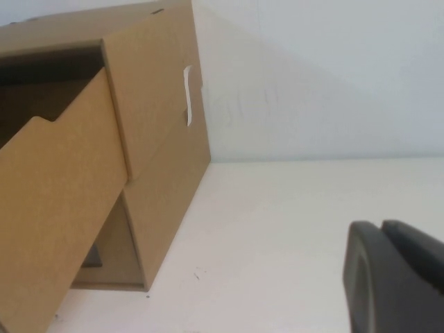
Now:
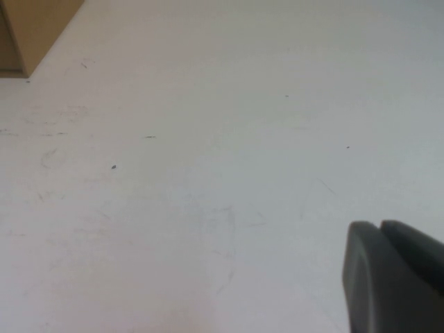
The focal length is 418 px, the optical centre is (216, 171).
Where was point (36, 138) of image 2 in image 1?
out of view
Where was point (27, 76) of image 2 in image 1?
[147, 290]
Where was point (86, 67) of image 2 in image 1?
[198, 276]
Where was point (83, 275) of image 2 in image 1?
out of view
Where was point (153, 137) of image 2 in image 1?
out of view
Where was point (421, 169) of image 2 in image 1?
out of view
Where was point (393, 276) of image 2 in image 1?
on the gripper
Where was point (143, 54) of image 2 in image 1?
[250, 261]
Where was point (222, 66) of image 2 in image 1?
[328, 280]
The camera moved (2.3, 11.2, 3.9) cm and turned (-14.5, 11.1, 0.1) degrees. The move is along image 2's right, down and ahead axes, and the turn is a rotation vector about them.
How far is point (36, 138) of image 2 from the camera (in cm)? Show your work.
Match in image 1: out of view, so can't triangulate
Depth ≈ 36.6 cm
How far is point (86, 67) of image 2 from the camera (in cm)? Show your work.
Match in image 1: (198, 276)
Lens distortion: small
Corrected for the turn = (198, 276) rotated by (14.5, -11.1, -0.1) degrees = (117, 169)
Disparity in y = 169 − 67 = 102 px
Pixels from centre = 169 − 171 = -2 px
Depth = (focal length × move down − pixels from centre × move ahead) / disparity = (418 × 11.2 − (-2) × 3.9) / 102 = (4681.6 − (-7.8)) / 102 = 4689.4 / 102 = 46.0 cm
